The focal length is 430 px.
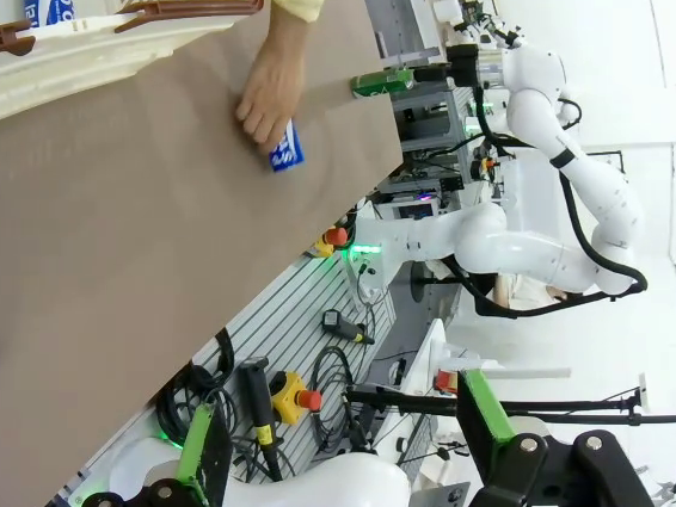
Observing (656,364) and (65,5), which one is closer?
(65,5)

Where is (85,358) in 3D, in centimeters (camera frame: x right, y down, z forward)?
(-26.5, 10.7, 39.0)

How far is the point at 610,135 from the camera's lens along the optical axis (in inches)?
150.00

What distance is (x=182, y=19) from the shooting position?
27.9 centimetres

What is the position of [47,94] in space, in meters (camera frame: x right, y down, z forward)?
(-0.270, -0.153, 0.321)

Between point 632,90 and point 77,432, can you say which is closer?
point 77,432

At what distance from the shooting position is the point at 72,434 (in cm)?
36.3

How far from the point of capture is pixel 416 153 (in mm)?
3147

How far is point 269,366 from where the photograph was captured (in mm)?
855

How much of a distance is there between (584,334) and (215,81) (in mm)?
3620

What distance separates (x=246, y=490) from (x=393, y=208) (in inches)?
124.35

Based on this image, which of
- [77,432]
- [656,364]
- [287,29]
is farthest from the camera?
[656,364]

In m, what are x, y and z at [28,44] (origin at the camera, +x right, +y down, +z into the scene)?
(-0.167, -0.117, 0.172)

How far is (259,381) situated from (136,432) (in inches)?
10.42

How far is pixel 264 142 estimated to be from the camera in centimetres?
62.2

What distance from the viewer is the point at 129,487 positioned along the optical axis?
50.1 centimetres

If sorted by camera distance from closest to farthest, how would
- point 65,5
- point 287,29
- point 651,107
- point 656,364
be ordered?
point 65,5
point 287,29
point 656,364
point 651,107

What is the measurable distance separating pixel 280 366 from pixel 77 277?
563 mm

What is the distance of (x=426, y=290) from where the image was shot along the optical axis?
4.861 metres

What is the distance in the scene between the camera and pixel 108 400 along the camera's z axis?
40.9 centimetres

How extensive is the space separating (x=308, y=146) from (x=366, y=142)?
26.8cm

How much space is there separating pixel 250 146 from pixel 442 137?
242.4 cm

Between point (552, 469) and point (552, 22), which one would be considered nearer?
point (552, 469)
